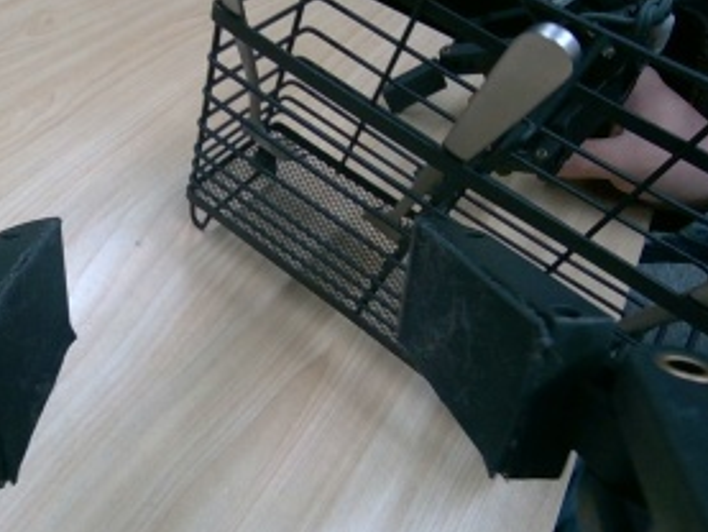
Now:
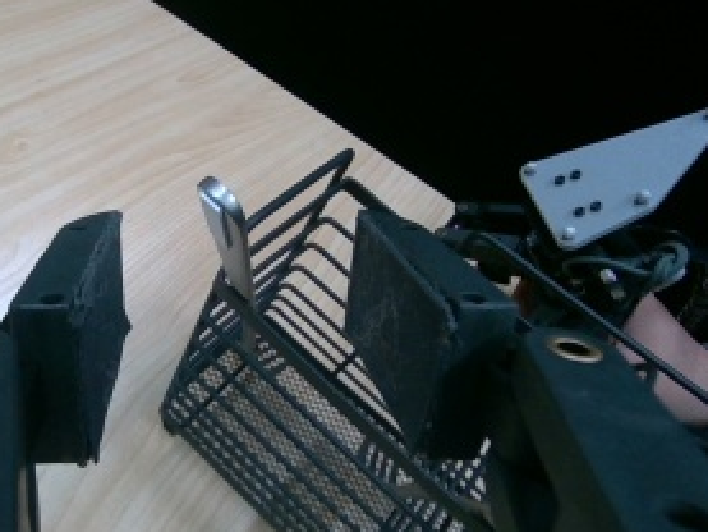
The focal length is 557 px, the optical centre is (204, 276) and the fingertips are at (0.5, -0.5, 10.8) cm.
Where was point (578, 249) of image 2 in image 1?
[564, 7]
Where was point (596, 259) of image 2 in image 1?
[582, 15]
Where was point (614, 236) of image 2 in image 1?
out of view
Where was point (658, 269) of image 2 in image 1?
[642, 14]
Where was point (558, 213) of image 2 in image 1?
out of view
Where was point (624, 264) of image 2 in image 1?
[610, 15]
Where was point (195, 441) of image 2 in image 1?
[227, 223]
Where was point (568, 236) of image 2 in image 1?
out of view
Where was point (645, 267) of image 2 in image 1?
[630, 15]
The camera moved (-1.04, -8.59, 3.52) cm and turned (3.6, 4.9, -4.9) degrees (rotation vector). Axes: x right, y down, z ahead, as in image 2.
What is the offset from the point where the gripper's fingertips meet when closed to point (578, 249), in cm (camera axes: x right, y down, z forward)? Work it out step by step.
Same point in image 1: (564, 7)
Lens distortion: small
Without the rotation = (564, 7) rotated by (-3.6, -4.9, 4.9) degrees = (510, 88)
Shift in y = 88 - 249 = -161 px
Pixels from centre = 88 - 276 = -188 px
Depth = (focal length * move down - pixels from centre * move ahead) / shift = (557 * (-8.59) - (-188) * 3.52) / (-161) = (-4784.63 - (-661.76)) / (-161) = -4122.87 / (-161) = 25.6 cm
Right of the camera ≈ 17.4 cm
Down from the camera ≈ -1.3 cm
Offset = (right, down, depth) - fingertips = (17.4, -1.3, 25.6) - (0.5, -0.5, 10.8) = (16.9, -0.8, 14.8) cm
Would closing now pinch that exact spot? no
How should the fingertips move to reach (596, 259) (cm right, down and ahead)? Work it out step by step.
Same point in image 1: (582, 15)
Lens distortion: small
Without the rotation = (582, 15) rotated by (-3.6, -4.9, 4.9) degrees = (526, 97)
Shift in y = 97 - 259 = -162 px
Pixels from centre = 97 - 276 = -179 px
Depth = (focal length * move down - pixels from centre * move ahead) / shift = (557 * (-8.59) - (-179) * 3.52) / (-162) = (-4784.63 - (-630.08)) / (-162) = -4154.55 / (-162) = 25.6 cm
Right of the camera ≈ 18.2 cm
Down from the camera ≈ -0.8 cm
Offset = (right, down, depth) - fingertips = (18.2, -0.8, 25.6) - (0.5, -0.5, 10.8) = (17.7, -0.3, 14.8) cm
Would closing now pinch that exact spot? no
